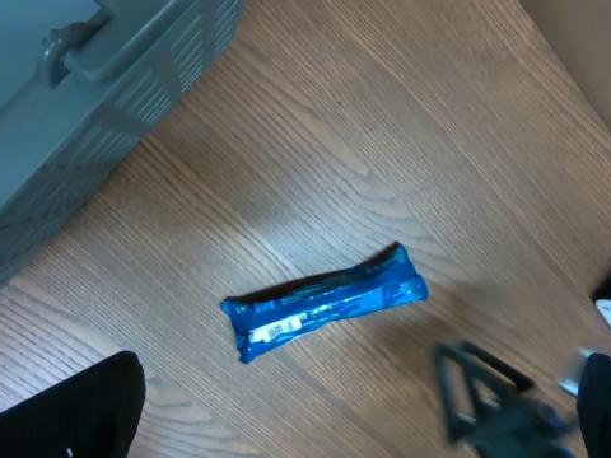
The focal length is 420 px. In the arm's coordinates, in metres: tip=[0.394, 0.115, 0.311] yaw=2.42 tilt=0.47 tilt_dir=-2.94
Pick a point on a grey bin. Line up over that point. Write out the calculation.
Grey bin: at (46, 125)
Spot straight below the gripper: (256, 237)
Offset right in the picture ≈ -0.095 m
Offset up in the picture ≈ 0.068 m
Picture right, in the arm's axes = (cos(yaw), sin(yaw)) = (cos(2.42), sin(2.42)) = (-0.751, 0.661)
Picture up, in the arm's axes = (-sin(yaw), cos(yaw)) = (-0.661, -0.751)
Move = offset right × picture right + offset up × picture up = -0.095 × (-0.751, 0.661) + 0.068 × (-0.661, -0.751) = (0.026, -0.114) m
Target = tip + move = (0.394, 0.115) + (0.026, -0.114) = (0.420, 0.001) m
Distance to move = √(0.026² + (-0.114)²) = 0.117 m
Lined up already (within 0.02 m)? 0.117 ≥ 0.02, so no
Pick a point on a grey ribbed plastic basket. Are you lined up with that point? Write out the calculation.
Grey ribbed plastic basket: at (32, 164)
Spot straight below the gripper: (256, 237)
Offset right in the picture ≈ -0.101 m
Offset up in the picture ≈ 0.052 m
Picture right, in the arm's axes = (cos(yaw), sin(yaw)) = (cos(2.42), sin(2.42)) = (-0.751, 0.661)
Picture up, in the arm's axes = (-sin(yaw), cos(yaw)) = (-0.661, -0.751)
Move = offset right × picture right + offset up × picture up = -0.101 × (-0.751, 0.661) + 0.052 × (-0.661, -0.751) = (0.041, -0.106) m
Target = tip + move = (0.394, 0.115) + (0.041, -0.106) = (0.435, 0.009) m
Distance to move = √(0.041² + (-0.106)²) = 0.114 m
Lined up (within 0.02 m)? 0.114 ≥ 0.02, so no
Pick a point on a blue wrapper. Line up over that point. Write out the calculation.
Blue wrapper: at (349, 293)
Spot straight below the gripper: (256, 237)
Offset right in the picture ≈ 0.084 m
Offset up in the picture ≈ -0.051 m
Picture right, in the arm's axes = (cos(yaw), sin(yaw)) = (cos(2.42), sin(2.42)) = (-0.751, 0.661)
Picture up, in the arm's axes = (-sin(yaw), cos(yaw)) = (-0.661, -0.751)
Move = offset right × picture right + offset up × picture up = 0.084 × (-0.751, 0.661) + (-0.051) × (-0.661, -0.751) = (-0.029, 0.094) m
Target = tip + move = (0.394, 0.115) + (-0.029, 0.094) = (0.365, 0.209) m
Distance to move = √((-0.029)² + 0.094²) = 0.098 m
Lined up already (within 0.02 m)? 0.098 ≥ 0.02, so no
